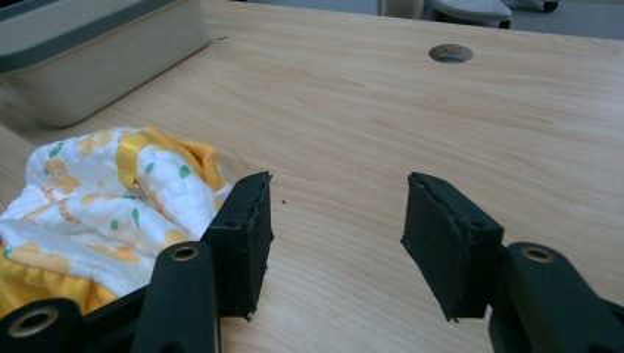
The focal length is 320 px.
Prompt: Estimate depth: pixel (74, 122). Report lengths in metres. Leave out the unit.
Response: 0.360

Prompt: Less than 0.1 m from the camera: is that where pixel (621, 228) is?
Response: No

Prompt: How far away from the viewer does pixel (514, 272) sit? Report lengths in metres. Leave out the unit.
Response: 0.062

Prompt: camera to pixel (598, 206) distance pls
Report lengths in metres. Leave out the unit.
Response: 0.214

Prompt: What's farther from the viewpoint: pixel (484, 189) or pixel (473, 316)?
Response: pixel (484, 189)

Prompt: Estimate the distance between the camera and pixel (153, 241). Report lengths in metres. Leave out the unit.
Response: 0.166

